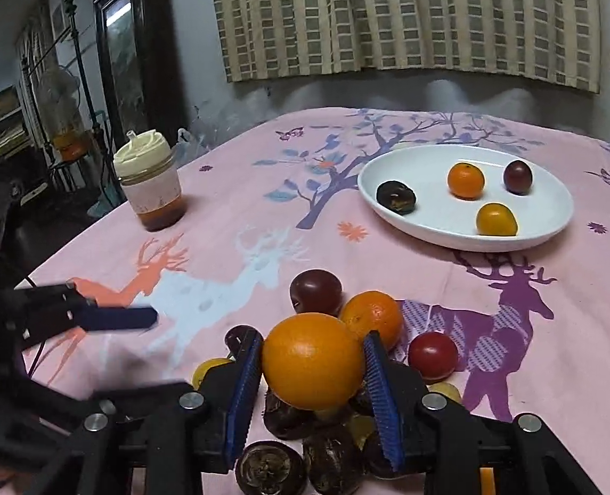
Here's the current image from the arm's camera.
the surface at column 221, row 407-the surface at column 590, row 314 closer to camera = The surface at column 221, row 407.
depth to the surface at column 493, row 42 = 0.735 metres.
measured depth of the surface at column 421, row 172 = 0.418 metres.
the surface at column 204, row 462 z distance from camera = 0.061 metres.
